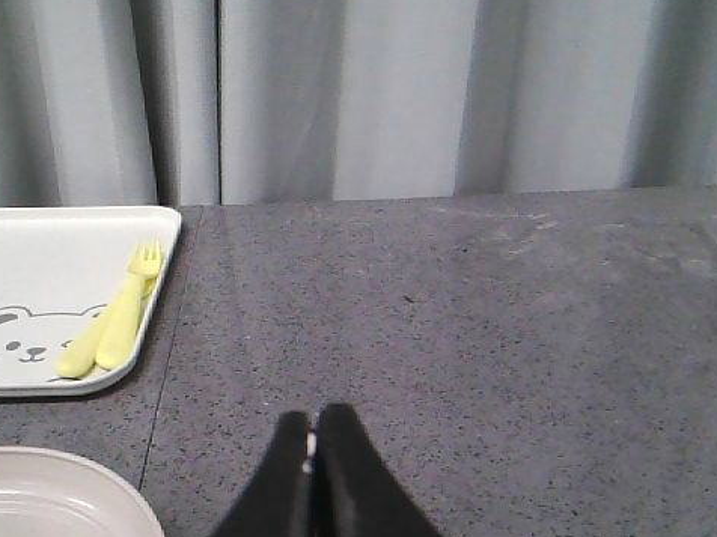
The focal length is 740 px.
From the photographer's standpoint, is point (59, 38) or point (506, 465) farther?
point (59, 38)

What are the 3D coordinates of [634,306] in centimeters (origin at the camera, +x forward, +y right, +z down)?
(55.5, 20.0, 2.7)

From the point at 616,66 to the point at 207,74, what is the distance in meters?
0.38

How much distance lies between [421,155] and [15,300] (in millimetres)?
389

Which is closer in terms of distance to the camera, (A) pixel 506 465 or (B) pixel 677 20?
(A) pixel 506 465

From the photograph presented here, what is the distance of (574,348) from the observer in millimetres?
506

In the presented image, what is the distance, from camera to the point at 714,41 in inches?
28.51

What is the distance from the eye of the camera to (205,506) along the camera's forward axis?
1.227 ft

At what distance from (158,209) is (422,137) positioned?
0.848 ft

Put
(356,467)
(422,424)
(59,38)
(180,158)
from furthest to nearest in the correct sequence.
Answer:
(180,158)
(59,38)
(422,424)
(356,467)

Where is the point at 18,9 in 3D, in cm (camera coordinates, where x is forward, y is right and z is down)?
(63.4, -29.6, -22.6)

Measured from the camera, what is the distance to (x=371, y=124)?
714 mm

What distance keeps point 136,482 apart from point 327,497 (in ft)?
1.09

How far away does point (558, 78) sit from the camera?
28.31 inches

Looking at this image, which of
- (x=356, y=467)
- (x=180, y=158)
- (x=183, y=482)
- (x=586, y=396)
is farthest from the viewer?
(x=180, y=158)

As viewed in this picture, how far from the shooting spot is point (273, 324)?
0.52m

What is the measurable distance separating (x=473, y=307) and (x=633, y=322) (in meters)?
0.11

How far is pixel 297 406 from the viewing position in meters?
0.44

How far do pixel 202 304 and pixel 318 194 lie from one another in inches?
9.30

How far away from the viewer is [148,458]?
40.3 cm

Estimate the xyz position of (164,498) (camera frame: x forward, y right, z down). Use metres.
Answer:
(0.378, -0.100, 0.118)

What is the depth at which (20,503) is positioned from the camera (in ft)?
1.18

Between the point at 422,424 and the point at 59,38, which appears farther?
the point at 59,38
